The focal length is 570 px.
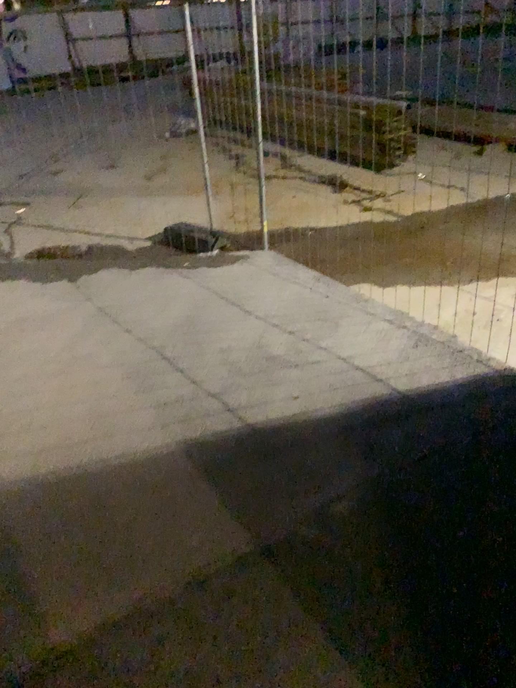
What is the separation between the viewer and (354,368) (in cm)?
264

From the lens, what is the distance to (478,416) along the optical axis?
2.21 metres

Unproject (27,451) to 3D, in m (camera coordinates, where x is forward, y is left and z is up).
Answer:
(2.35, 0.95, -0.47)

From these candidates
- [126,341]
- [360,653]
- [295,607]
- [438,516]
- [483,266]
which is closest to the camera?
[360,653]

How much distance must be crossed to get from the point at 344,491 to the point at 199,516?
49 centimetres

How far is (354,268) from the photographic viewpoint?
3623mm

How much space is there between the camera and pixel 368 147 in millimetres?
3176

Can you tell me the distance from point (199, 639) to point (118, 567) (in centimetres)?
37

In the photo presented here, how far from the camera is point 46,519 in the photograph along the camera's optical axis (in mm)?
1963

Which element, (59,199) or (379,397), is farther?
(59,199)

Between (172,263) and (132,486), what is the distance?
250 cm

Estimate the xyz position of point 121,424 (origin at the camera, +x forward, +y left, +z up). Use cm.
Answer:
(245, 58, -38)

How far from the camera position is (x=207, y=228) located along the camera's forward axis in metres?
4.43

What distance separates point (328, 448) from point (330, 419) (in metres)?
0.19

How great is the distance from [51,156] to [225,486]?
3303mm

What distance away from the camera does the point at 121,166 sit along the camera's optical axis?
425cm

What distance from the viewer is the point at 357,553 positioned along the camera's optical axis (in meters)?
1.68

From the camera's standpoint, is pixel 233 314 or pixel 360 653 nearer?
pixel 360 653

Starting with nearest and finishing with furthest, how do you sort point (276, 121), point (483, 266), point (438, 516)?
1. point (438, 516)
2. point (276, 121)
3. point (483, 266)

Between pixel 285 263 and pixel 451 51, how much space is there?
186 cm

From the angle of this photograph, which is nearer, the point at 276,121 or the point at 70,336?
the point at 70,336

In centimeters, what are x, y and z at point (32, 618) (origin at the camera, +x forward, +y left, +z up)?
(159, 63, -78)

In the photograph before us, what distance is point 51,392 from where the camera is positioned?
2768 mm
